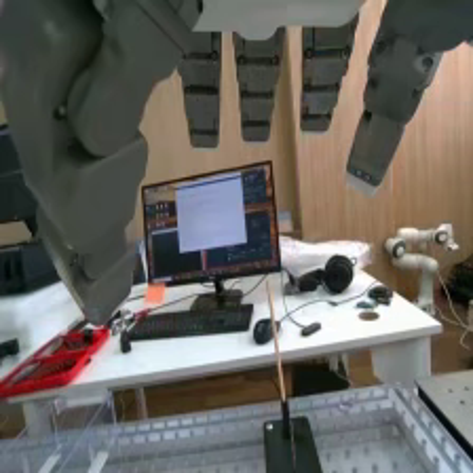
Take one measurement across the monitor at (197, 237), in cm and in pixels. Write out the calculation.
Physical size ≈ 53.3 cm
Edge pixels: (147, 242), (277, 230)
Apparent size = √((277 − 147)² + (242 − 230)²) = 131 px
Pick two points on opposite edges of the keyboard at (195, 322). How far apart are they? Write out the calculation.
Physical size ≈ 43.1 cm
Edge pixels: (131, 329), (250, 317)
Apparent size = √((250 − 131)² + (329 − 317)²) = 120 px
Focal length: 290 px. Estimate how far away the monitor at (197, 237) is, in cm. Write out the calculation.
Depth = focal length × physical size / apparent size = 290 × 53.3 / 131 = 118.0 cm
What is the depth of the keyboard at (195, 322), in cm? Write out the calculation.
Depth = focal length × physical size / apparent size = 290 × 43.1 / 120 = 104.2 cm
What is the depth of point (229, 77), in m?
2.726
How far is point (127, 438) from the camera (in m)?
0.464
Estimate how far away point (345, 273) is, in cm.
105.2
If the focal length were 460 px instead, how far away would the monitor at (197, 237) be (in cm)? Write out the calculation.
Depth = focal length × physical size / apparent size = 460 × 53.3 / 131 = 187.2 cm
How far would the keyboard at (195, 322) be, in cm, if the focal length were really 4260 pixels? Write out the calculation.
Depth = focal length × physical size / apparent size = 4260 × 43.1 / 120 = 1530.0 cm
